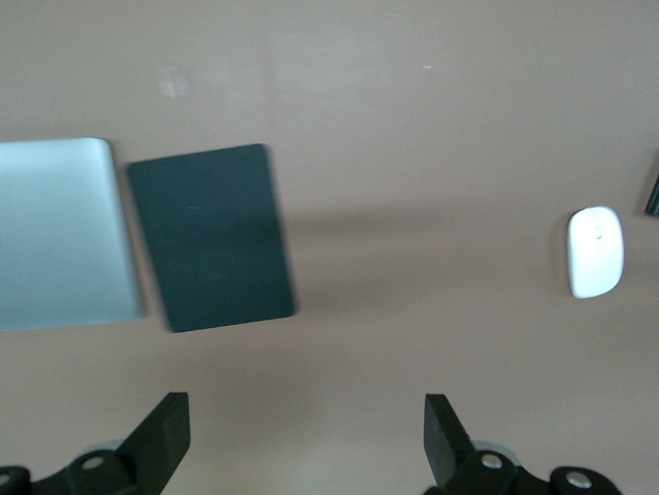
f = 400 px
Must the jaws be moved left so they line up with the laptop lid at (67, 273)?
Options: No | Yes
Yes
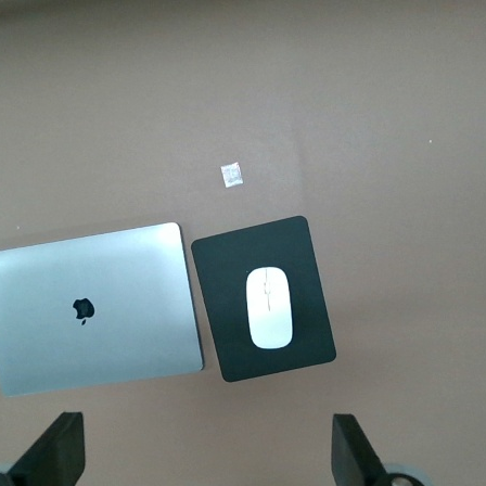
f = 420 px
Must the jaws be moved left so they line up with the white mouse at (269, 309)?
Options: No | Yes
No
